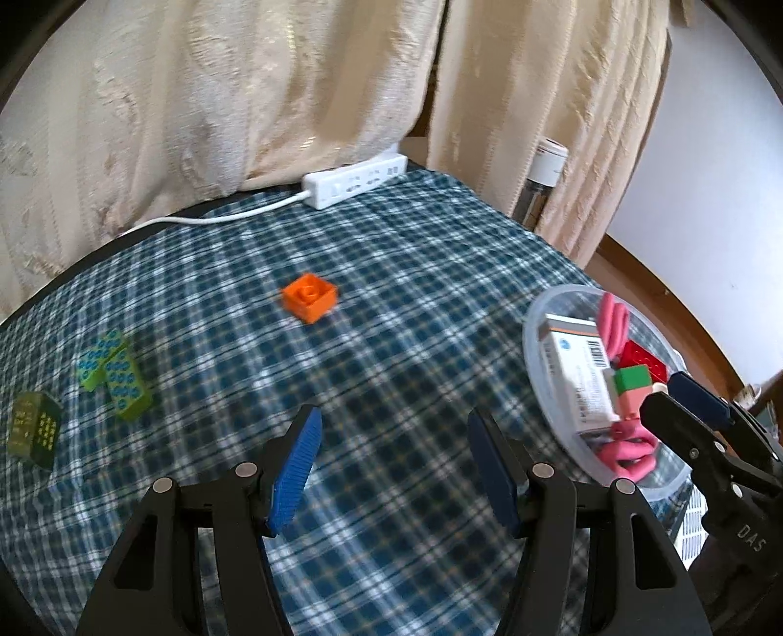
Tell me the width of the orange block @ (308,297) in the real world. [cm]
3.8 cm.

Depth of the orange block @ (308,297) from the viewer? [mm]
232 mm.

